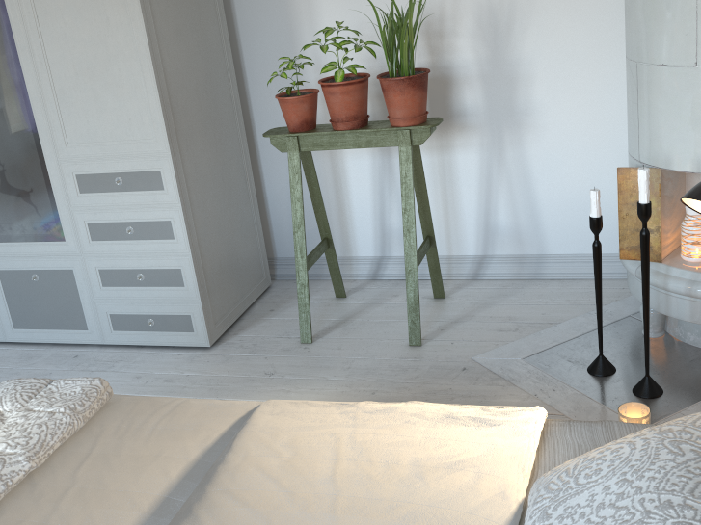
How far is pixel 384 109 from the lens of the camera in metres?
3.50

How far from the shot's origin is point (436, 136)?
3479 millimetres

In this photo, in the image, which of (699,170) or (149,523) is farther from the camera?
(699,170)

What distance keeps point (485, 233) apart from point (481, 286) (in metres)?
0.23

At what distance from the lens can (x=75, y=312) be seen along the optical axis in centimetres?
344

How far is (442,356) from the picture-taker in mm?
2998

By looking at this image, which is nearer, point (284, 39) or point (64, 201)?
point (64, 201)

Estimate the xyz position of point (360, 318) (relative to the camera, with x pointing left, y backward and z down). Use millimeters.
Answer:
(-39, -3389, 220)

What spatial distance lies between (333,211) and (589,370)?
1.43 m

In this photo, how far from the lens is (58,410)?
1725 mm

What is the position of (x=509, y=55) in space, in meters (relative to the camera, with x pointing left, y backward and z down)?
(-0.61, -3.27, -0.80)

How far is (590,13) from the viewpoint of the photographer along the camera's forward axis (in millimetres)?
3122

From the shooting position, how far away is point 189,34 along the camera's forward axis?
10.4 ft

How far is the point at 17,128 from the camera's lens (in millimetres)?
5034

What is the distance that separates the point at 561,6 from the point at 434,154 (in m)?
0.77

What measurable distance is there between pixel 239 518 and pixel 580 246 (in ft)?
8.12

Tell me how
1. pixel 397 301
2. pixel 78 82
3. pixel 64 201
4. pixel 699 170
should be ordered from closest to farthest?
1. pixel 699 170
2. pixel 78 82
3. pixel 64 201
4. pixel 397 301

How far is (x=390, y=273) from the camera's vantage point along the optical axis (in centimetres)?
373

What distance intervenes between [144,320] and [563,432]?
7.10ft

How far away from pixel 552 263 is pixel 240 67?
5.08ft

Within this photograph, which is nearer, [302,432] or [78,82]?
[302,432]

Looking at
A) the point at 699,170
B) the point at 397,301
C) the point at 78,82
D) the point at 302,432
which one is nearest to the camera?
the point at 302,432

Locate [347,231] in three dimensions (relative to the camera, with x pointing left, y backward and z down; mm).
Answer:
(12, -3766, -137)
